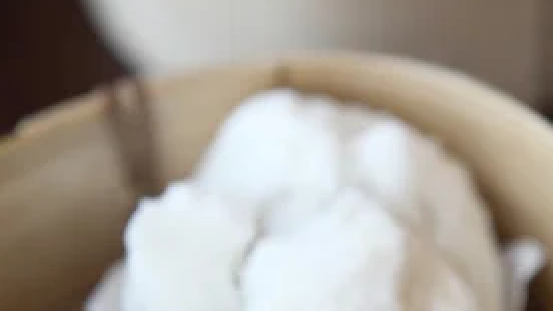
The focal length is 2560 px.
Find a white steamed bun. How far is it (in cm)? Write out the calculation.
Pixel: (321, 271)
Edges: (125, 243), (521, 291)
Size in pixels = √((521 - 125)² + (291 - 243)²) = 399 px
True size ≈ 6.8 cm
Depth = focal length · true size / size in pixels = 2560 · 6.8 / 399 = 43.6 cm
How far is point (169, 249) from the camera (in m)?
0.434
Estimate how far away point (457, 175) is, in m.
0.448
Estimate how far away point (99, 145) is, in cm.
45.2
